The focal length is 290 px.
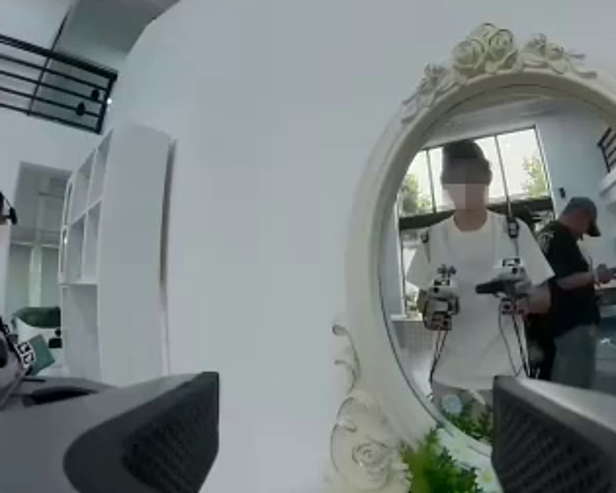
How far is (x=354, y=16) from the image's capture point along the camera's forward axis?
0.56m

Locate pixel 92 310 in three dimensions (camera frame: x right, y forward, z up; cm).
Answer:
(-110.7, 136.2, -32.9)

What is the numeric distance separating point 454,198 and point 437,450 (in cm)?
36.9

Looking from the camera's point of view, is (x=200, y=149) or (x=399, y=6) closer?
(x=399, y=6)

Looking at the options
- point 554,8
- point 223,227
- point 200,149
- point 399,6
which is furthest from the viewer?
point 200,149

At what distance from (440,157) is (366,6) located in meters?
0.43

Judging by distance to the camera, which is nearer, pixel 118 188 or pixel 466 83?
pixel 466 83

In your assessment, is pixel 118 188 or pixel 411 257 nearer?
pixel 411 257

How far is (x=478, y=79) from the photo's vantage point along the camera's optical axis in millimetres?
362

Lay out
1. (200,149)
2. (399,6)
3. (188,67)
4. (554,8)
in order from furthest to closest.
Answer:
(188,67), (200,149), (399,6), (554,8)

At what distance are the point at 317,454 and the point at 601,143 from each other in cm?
72.5

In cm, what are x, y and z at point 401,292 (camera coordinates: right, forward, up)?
(14.9, 45.3, -7.5)

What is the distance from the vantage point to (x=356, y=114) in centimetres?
52.2

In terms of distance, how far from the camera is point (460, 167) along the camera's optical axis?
41.1cm

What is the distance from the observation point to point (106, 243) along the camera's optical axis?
101.0cm

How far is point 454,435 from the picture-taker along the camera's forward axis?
0.34 meters

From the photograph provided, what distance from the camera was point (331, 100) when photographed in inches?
22.64

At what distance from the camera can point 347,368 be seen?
480 millimetres

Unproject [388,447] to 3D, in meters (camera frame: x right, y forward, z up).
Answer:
(0.122, 0.420, -0.332)

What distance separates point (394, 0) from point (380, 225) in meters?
0.50

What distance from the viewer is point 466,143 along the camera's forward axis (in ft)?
1.33

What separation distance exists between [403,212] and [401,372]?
0.26m

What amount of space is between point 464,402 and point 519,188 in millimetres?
329
